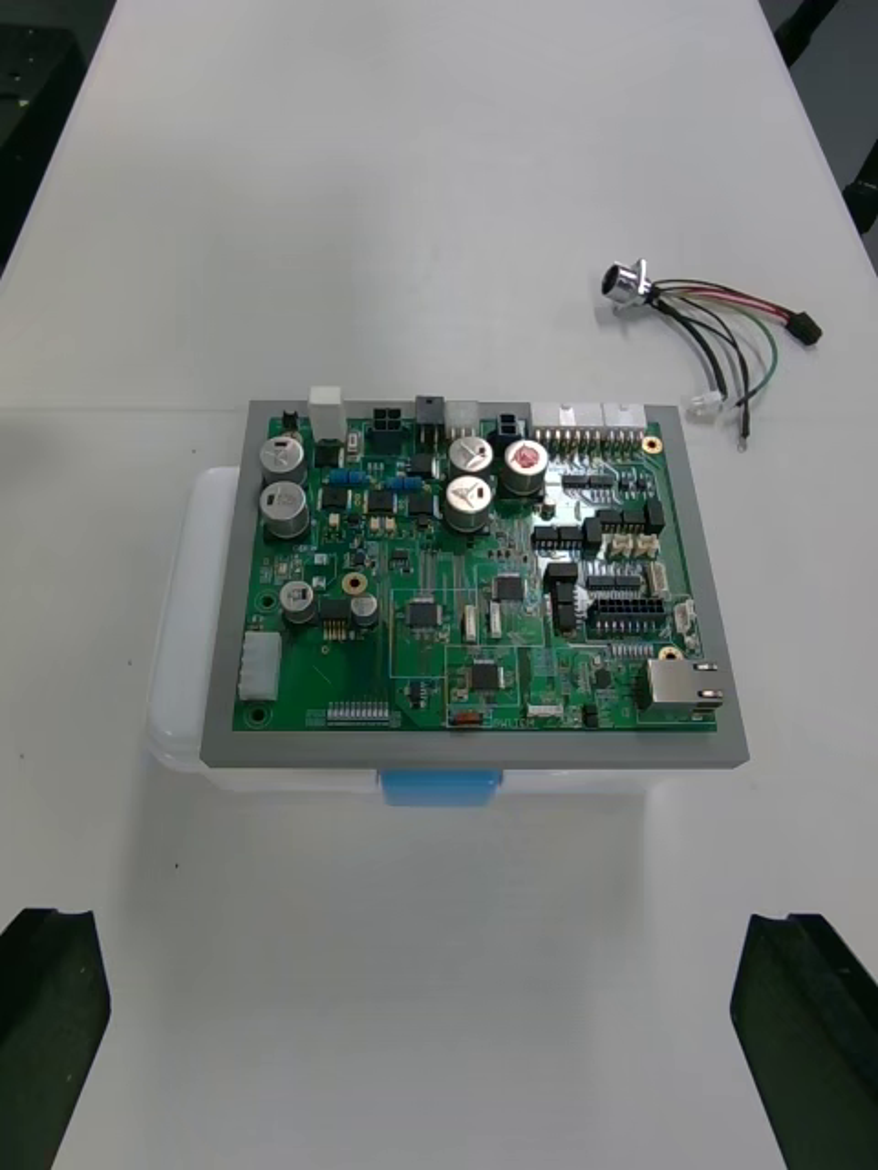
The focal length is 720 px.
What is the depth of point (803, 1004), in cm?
8.1
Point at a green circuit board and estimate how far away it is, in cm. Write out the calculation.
Location: (538, 615)
Endpoints: (251, 574), (686, 574)
Apparent size = 686 - 251 = 435 px
Real size ≈ 17.0 cm
Distance from the camera = focal length × real size / apparent size = 720 × 17.0 / 435 = 28.1 cm
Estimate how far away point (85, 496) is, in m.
0.46
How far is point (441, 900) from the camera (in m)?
0.36
